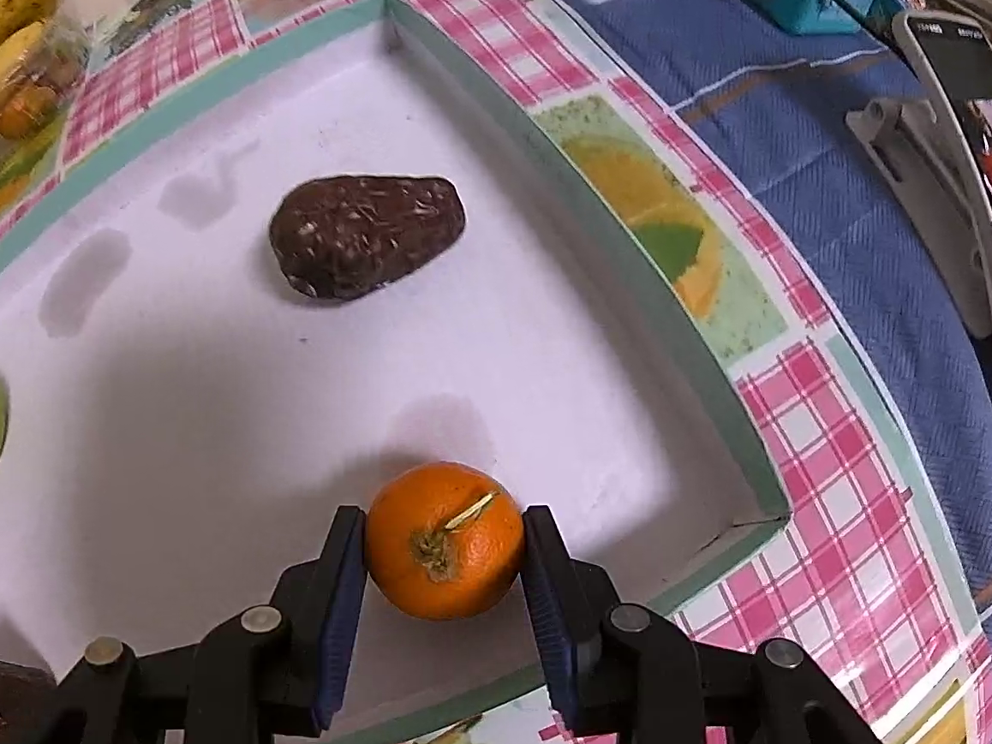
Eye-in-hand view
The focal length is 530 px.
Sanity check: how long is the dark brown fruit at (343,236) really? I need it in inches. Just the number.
2.1
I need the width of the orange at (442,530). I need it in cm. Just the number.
3.3
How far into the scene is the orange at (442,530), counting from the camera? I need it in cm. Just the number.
10.4
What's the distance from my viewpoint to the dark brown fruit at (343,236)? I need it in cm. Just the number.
13.3
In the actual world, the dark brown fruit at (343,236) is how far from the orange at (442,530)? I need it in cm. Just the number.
7.9
